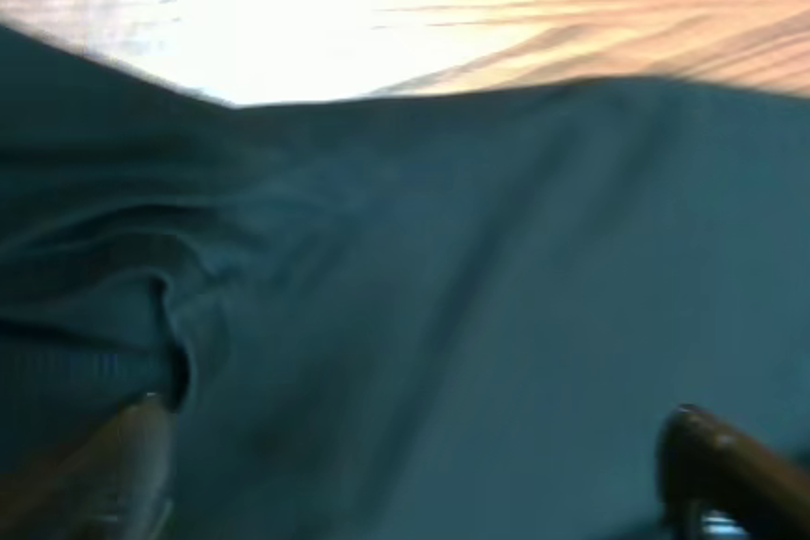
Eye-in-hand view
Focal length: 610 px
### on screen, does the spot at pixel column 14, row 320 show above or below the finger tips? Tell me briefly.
The spot at pixel column 14, row 320 appears above the finger tips in the photo.

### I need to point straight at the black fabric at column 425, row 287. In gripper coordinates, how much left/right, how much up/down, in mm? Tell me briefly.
Go 3 mm to the right and 48 mm down.

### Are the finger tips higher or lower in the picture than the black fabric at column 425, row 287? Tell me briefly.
In the picture, the finger tips appear lower than the black fabric at column 425, row 287.

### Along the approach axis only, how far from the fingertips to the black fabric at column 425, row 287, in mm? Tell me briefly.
114 mm from the fingertips.

